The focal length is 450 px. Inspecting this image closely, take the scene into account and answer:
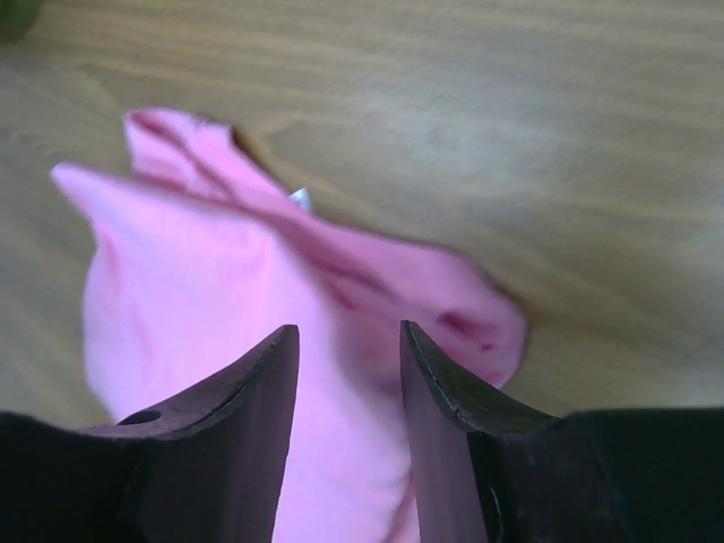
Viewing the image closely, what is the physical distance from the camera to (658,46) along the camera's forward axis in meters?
0.137

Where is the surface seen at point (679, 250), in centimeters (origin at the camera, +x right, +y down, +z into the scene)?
(10.3, -0.8, 14.4)

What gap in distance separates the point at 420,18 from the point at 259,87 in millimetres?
92

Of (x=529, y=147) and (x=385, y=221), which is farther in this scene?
(x=385, y=221)

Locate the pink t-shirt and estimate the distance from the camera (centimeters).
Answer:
(192, 294), 24.7 centimeters

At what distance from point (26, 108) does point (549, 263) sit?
431 mm

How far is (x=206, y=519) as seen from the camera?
0.066 metres

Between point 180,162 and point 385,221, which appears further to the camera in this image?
point 180,162

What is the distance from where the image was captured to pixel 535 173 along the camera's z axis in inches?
6.47

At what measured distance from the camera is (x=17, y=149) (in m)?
0.397

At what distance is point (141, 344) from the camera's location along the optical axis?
0.278 metres

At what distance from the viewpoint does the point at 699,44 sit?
132 millimetres

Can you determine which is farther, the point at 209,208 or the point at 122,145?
the point at 122,145

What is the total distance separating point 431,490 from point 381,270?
5.07 inches

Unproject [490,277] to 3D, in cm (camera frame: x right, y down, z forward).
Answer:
(5.1, 0.1, 18.1)

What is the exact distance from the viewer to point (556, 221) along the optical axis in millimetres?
163

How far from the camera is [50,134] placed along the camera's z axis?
1.178 ft
